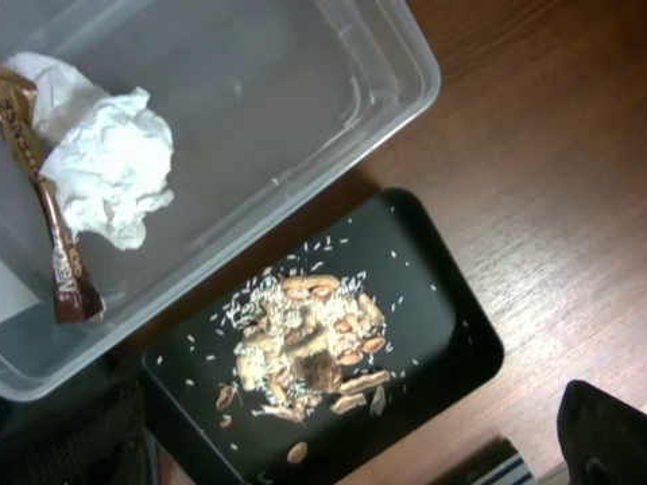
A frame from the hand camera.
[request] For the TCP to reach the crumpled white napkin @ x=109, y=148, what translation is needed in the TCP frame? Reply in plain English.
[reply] 6.0 inches left, 0.4 inches up and 8.0 inches forward to reach the crumpled white napkin @ x=109, y=148.
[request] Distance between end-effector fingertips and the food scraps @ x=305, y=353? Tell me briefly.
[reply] About 11.4 inches.
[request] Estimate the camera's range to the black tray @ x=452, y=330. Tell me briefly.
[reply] Roughly 15.7 inches.
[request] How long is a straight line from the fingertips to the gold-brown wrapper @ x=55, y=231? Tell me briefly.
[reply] About 10.9 inches from the gold-brown wrapper @ x=55, y=231.
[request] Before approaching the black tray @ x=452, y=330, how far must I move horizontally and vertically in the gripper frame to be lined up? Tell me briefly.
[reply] Move 3.7 inches right and 6.6 inches down.
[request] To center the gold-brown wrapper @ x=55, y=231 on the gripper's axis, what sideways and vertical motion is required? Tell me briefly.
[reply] You'd move 7.7 inches left and 1.7 inches down.
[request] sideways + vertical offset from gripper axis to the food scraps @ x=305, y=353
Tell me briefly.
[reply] Shift 1.5 inches left and 6.8 inches down.
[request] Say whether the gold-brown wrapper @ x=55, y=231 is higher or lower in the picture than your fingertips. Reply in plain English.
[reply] The gold-brown wrapper @ x=55, y=231 is higher in the picture.
